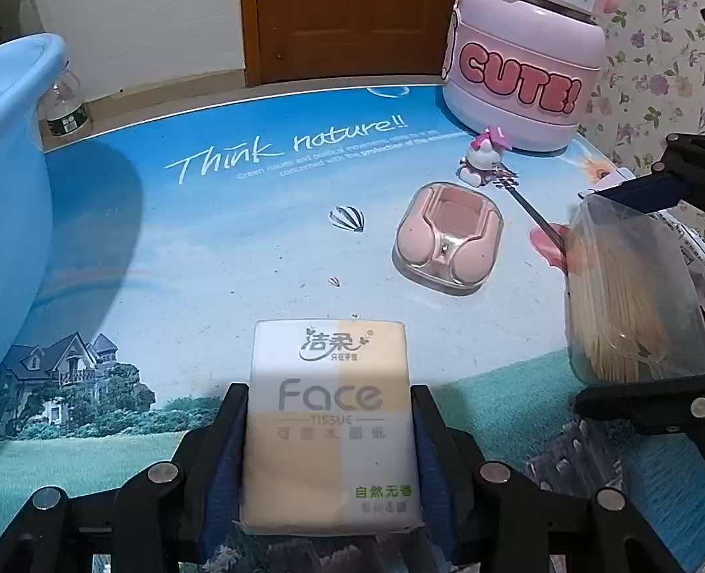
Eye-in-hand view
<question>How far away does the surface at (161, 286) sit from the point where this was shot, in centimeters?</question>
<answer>Roughly 15.4 cm.</answer>
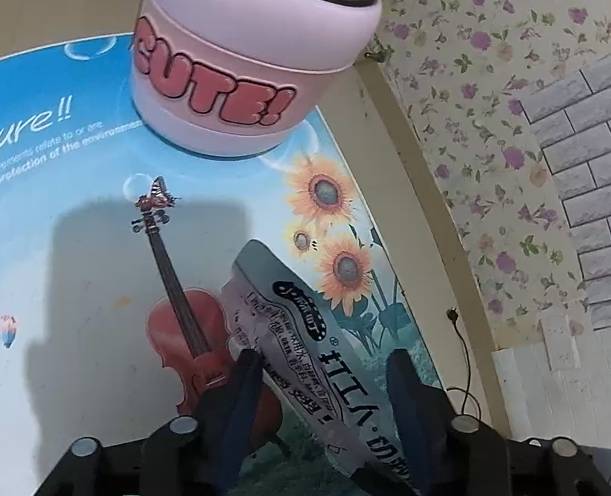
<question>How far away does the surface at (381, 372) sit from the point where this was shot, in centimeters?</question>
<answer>Roughly 17.4 cm.</answer>
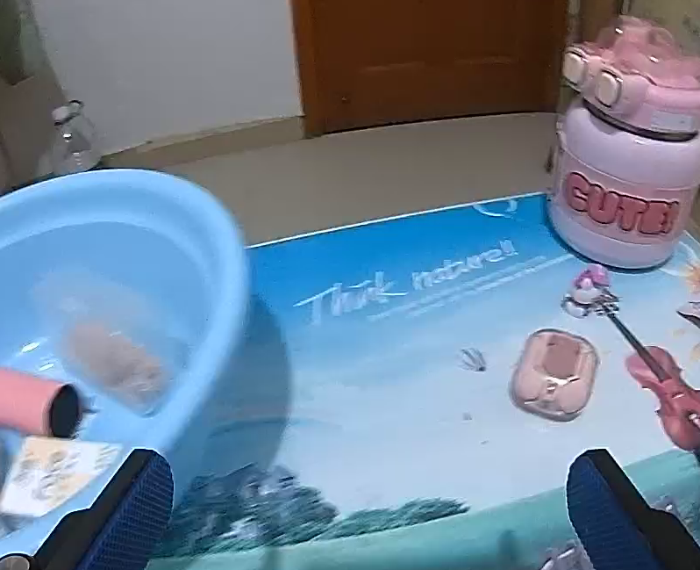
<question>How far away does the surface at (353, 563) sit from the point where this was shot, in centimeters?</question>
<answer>Roughly 20.7 cm.</answer>
